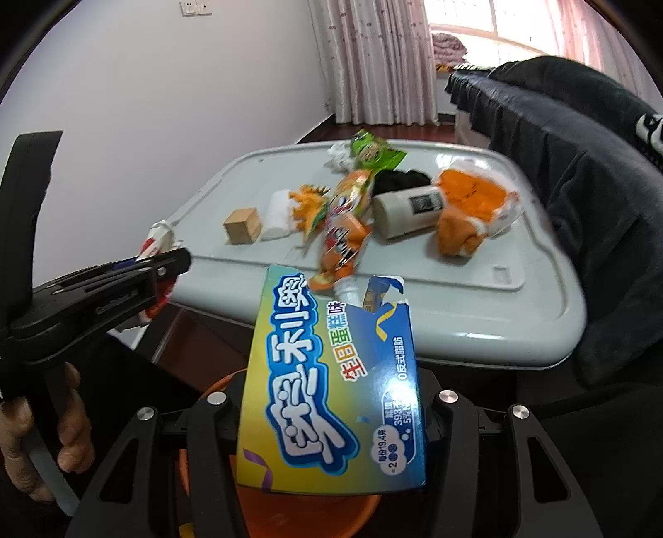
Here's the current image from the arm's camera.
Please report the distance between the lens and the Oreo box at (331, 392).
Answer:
7.0 centimetres
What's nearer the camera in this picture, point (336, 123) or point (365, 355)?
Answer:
Point (365, 355)
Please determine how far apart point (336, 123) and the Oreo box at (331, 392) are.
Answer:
226.8 centimetres
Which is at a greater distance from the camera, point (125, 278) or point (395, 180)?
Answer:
Point (395, 180)
